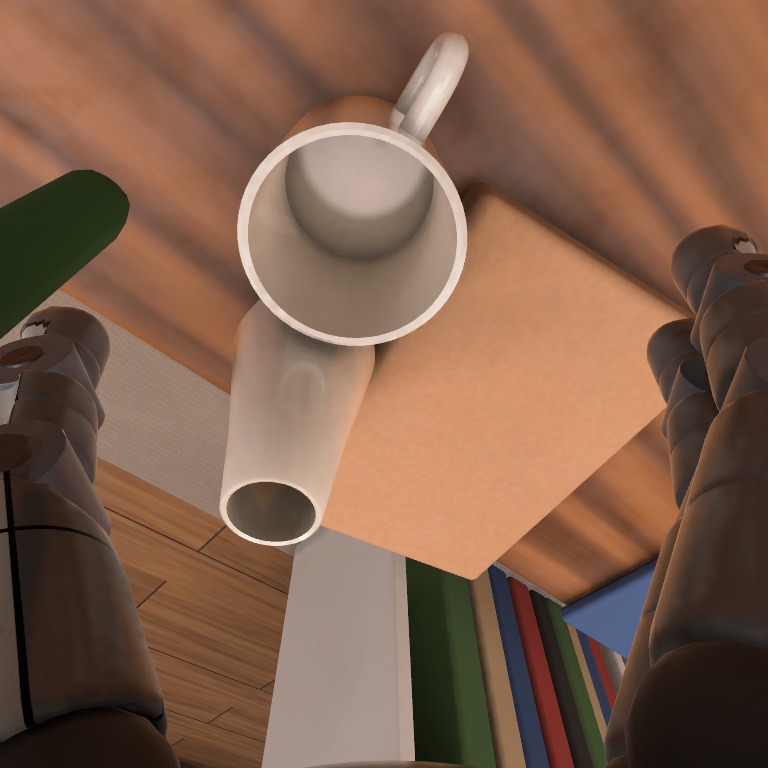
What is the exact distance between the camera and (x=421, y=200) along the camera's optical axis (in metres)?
0.283

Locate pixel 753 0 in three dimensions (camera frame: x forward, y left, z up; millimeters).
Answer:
(239, -167, 173)

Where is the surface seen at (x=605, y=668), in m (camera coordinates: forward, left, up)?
(1.114, -0.466, -0.599)

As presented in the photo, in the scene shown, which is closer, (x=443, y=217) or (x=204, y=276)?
(x=443, y=217)

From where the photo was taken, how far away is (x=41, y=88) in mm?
257

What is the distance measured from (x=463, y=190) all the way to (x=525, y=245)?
4.8 centimetres

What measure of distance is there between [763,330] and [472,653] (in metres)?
0.888

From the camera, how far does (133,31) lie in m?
0.244

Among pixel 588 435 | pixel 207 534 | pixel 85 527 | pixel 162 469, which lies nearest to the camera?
pixel 85 527

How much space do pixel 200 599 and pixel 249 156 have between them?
1198mm

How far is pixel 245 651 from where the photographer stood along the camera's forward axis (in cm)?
137.0

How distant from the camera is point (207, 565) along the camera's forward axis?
1.163 m

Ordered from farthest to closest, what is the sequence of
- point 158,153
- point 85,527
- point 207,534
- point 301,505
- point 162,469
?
point 207,534, point 162,469, point 158,153, point 301,505, point 85,527

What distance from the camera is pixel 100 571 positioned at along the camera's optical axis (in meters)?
0.066

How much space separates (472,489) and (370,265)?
173mm

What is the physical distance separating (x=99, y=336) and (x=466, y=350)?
0.698 ft

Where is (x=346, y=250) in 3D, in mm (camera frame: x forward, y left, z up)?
(299, 21, 75)

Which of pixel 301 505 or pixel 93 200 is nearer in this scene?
pixel 93 200

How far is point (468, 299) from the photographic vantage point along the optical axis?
11.22 inches

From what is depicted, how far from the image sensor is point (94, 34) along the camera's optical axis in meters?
0.245

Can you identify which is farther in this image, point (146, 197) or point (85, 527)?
point (146, 197)

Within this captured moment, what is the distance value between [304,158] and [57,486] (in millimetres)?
233

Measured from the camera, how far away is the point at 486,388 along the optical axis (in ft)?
1.047
